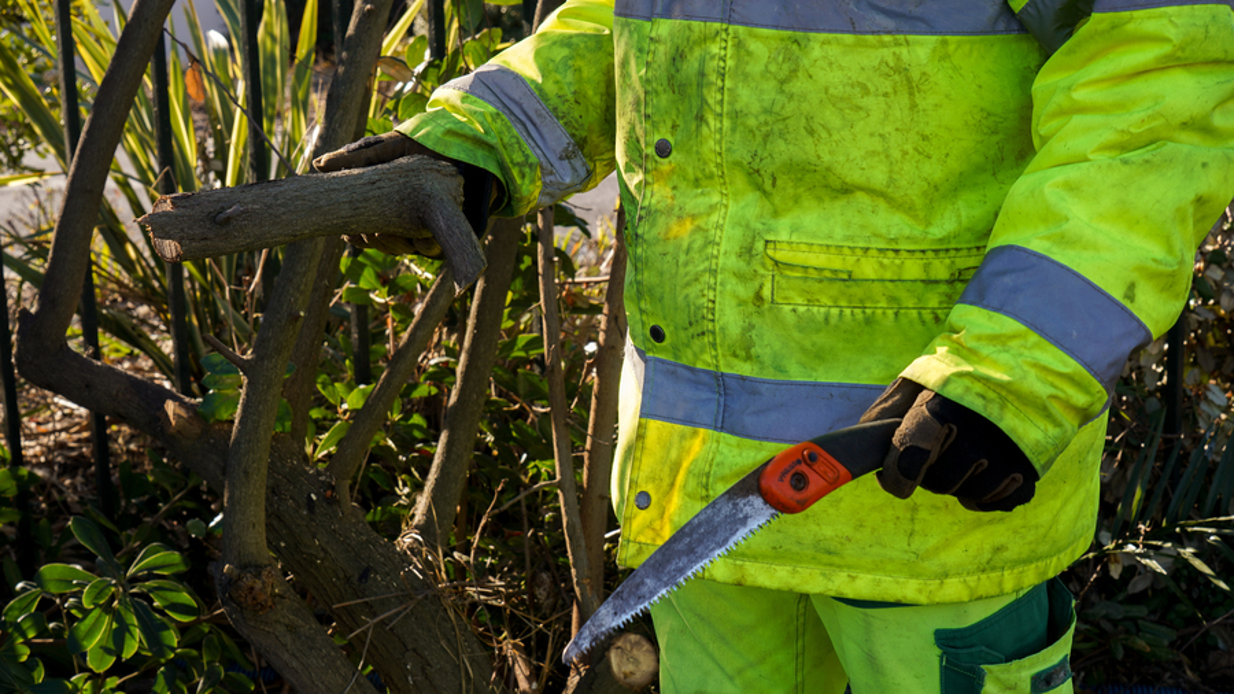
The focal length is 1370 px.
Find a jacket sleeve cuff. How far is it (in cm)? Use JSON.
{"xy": [1011, 381], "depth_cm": 109.4}
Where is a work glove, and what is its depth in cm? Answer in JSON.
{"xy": [398, 150], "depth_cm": 135.4}
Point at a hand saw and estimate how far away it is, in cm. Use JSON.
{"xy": [741, 519], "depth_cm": 116.3}
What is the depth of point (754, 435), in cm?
128.8
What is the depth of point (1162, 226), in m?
1.11
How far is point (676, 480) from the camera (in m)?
1.33
